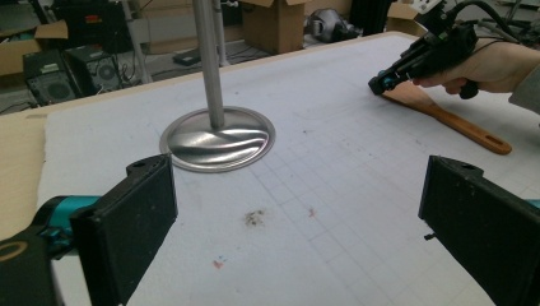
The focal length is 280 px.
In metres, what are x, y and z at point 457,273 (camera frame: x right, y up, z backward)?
(0.151, -0.097, -0.221)

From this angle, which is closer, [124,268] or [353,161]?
[124,268]

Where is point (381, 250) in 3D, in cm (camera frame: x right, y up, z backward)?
(9.6, -8.4, -23.7)

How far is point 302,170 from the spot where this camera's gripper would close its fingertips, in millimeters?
207

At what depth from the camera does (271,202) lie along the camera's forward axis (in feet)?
0.921

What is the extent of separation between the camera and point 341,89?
480 millimetres

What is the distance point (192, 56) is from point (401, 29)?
180.9 centimetres

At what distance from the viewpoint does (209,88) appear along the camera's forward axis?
1.070 ft

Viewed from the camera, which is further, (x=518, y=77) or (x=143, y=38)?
(x=143, y=38)

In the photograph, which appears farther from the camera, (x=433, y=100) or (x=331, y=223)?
(x=433, y=100)

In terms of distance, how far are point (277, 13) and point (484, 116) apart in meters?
2.006

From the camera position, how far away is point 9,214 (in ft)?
0.917

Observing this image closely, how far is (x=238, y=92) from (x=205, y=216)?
0.865ft

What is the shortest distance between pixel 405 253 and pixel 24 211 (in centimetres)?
37.2

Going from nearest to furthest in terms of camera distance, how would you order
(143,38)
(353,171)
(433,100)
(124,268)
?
1. (124,268)
2. (353,171)
3. (433,100)
4. (143,38)

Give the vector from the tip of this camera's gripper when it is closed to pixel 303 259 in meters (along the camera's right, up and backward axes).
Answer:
(0.018, -0.082, -0.117)

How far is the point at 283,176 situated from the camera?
0.309 m

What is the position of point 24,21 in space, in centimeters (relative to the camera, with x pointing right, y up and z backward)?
(-211.8, 113.6, -237.3)

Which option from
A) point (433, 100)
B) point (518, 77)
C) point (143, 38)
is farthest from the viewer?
point (143, 38)

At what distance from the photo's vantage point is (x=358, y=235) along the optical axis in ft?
0.817

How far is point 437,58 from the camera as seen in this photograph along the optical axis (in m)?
0.363

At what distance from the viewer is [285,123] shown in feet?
1.298

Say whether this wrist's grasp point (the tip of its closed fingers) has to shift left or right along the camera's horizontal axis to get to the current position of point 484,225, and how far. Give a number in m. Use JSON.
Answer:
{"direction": "right", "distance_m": 0.044}

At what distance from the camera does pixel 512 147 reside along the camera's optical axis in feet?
1.151

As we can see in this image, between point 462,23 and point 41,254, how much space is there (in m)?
0.454

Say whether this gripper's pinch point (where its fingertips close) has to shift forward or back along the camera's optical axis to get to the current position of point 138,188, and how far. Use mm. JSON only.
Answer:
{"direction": "back", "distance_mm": 44}

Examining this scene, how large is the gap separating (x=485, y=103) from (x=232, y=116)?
403 millimetres
